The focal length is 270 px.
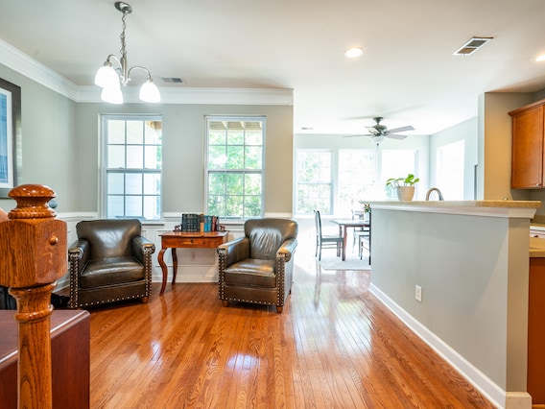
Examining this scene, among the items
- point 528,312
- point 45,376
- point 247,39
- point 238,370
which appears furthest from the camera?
point 247,39

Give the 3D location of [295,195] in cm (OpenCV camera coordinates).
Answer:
(55, -22, 664)

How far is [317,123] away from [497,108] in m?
2.97

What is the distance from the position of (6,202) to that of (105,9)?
2259 mm

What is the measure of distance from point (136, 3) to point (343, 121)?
424cm

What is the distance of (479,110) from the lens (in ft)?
13.4

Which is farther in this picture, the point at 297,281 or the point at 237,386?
the point at 297,281

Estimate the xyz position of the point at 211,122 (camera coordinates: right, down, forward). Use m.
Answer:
(-0.90, -1.22, 4.07)

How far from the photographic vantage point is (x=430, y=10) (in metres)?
2.23

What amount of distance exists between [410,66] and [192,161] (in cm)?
308

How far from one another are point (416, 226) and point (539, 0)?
1.99 m

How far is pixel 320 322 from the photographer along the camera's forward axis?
105 inches

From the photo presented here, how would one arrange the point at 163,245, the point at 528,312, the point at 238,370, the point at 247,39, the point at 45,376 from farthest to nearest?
1. the point at 163,245
2. the point at 247,39
3. the point at 238,370
4. the point at 528,312
5. the point at 45,376

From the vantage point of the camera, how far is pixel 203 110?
399 centimetres

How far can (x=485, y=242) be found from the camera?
1.69 meters

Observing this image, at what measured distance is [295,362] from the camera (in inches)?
78.5

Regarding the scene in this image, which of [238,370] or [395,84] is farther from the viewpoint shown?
[395,84]

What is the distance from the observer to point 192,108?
3988mm

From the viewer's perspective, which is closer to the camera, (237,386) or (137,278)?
(237,386)

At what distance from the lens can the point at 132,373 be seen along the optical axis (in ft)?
6.11

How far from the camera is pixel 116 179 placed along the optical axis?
405 cm

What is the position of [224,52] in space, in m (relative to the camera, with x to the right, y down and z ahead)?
(-0.52, -1.63, 2.94)

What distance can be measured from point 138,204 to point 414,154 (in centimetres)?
621
